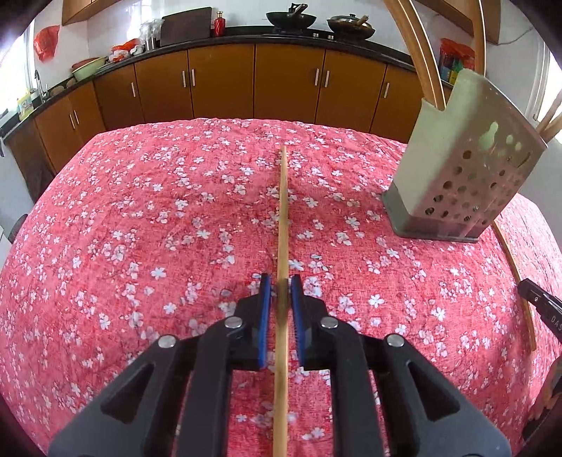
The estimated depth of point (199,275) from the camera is 13 centimeters.
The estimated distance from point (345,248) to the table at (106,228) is 20 centimeters.
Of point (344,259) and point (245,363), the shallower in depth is point (245,363).
